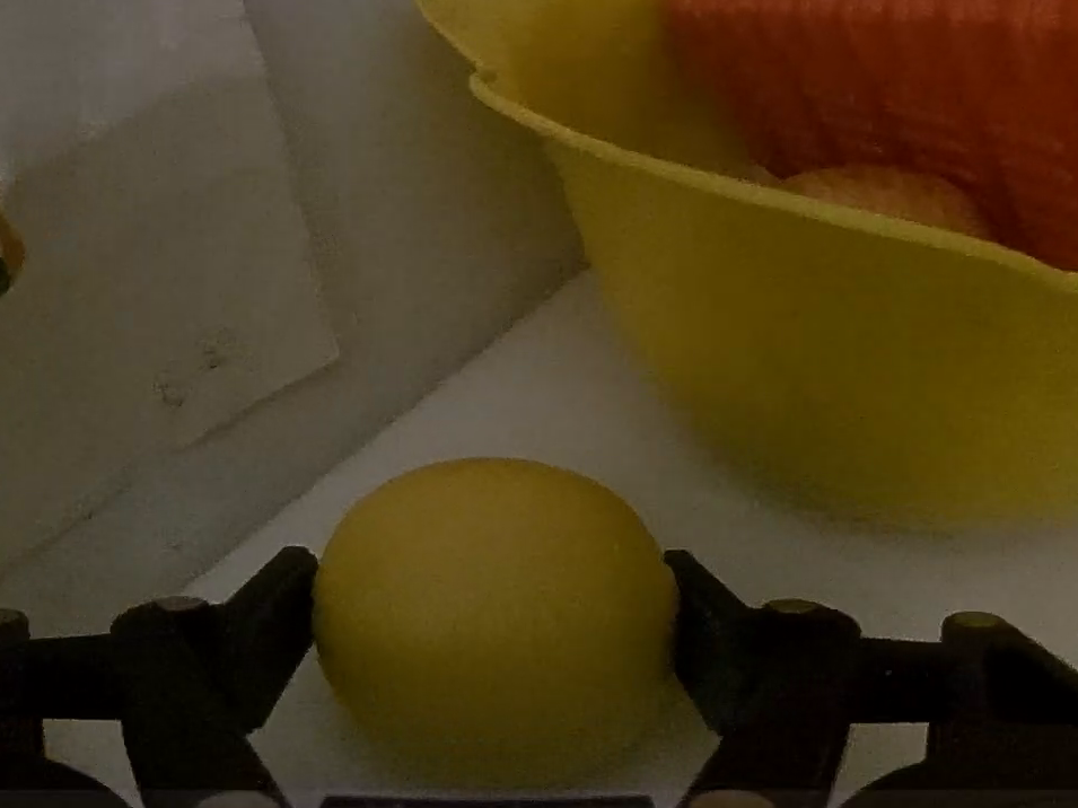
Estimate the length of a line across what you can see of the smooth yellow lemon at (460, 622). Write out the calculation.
Actual size: about 5.1 cm
Edges: (315, 619), (672, 627)
Apparent size = sqrt((672 - 315)^2 + (627 - 619)^2) = 357 px
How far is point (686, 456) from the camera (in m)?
0.191
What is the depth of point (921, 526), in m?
0.161
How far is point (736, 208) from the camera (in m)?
0.094
